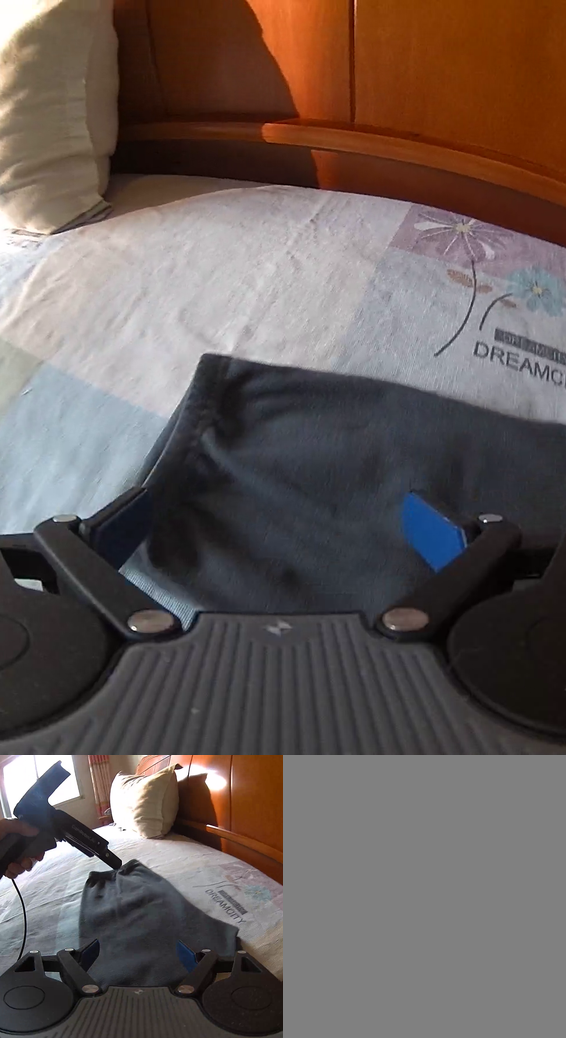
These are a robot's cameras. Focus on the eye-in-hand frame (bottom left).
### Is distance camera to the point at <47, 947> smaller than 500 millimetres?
yes

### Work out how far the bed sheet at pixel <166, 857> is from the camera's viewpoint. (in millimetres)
About 461 millimetres.

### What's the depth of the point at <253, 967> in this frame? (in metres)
0.066 metres.

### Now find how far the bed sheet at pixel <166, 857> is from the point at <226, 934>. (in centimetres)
32.4 centimetres or so.

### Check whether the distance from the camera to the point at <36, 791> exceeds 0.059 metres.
yes

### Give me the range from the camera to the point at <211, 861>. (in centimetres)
Depth: 39.3 centimetres.

